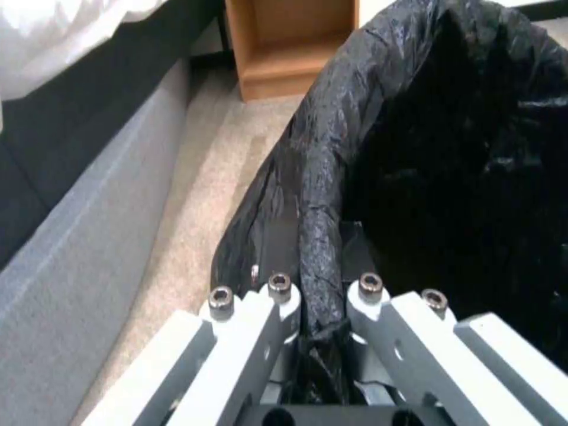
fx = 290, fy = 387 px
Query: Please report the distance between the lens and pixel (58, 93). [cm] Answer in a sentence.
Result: In this image, the depth of pixel (58, 93) is roughly 39.8 cm.
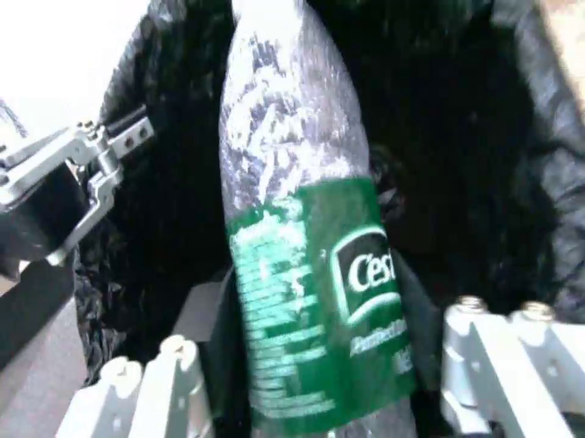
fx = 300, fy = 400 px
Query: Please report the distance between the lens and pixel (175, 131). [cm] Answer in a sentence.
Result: In this image, the depth of pixel (175, 131) is roughly 22.0 cm.
